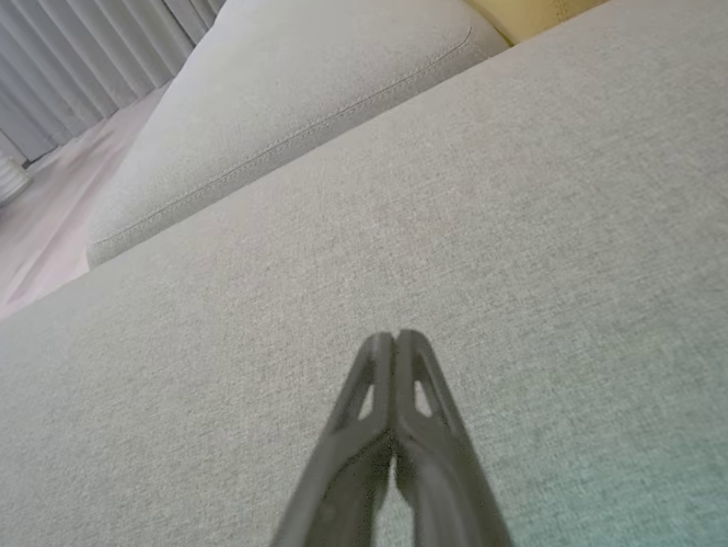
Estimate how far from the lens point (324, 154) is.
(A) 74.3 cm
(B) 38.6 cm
B
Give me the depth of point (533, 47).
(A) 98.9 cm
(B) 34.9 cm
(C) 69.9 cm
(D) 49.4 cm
B
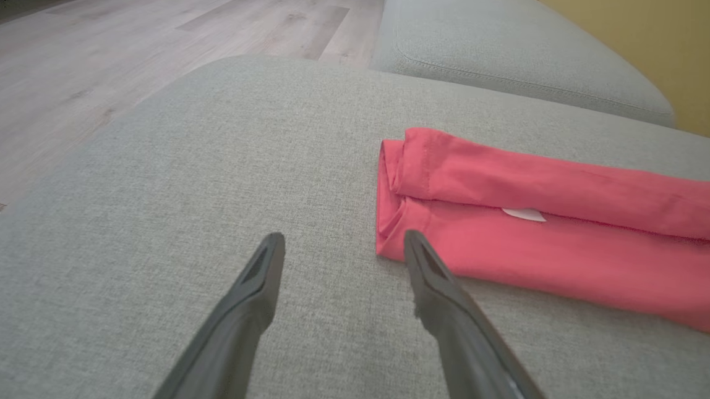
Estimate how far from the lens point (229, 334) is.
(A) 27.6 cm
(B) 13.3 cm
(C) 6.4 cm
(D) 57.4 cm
C
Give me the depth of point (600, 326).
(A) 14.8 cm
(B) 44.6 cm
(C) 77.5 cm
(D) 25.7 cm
A
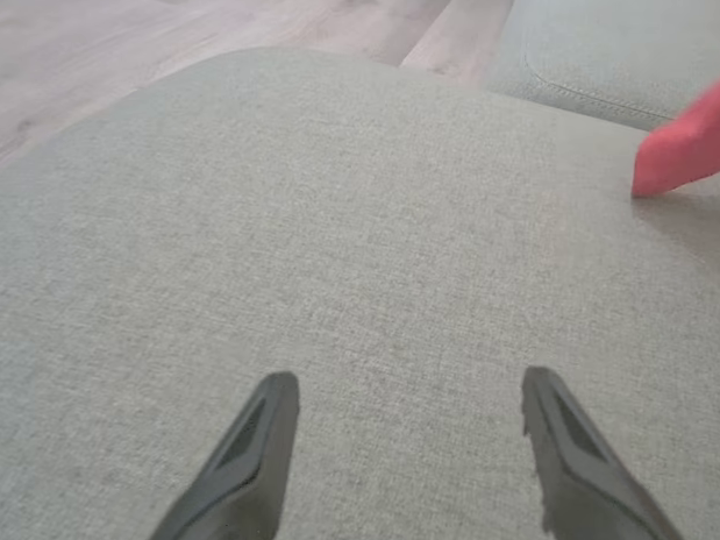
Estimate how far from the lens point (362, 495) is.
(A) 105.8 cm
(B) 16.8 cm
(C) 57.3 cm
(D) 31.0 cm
B
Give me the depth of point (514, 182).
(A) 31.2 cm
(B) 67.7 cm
A
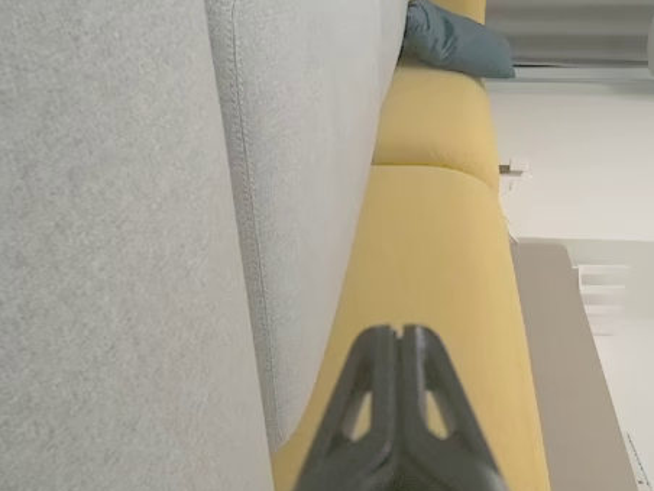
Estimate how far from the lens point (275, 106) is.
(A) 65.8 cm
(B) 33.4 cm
A
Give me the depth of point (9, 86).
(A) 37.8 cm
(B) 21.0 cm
B
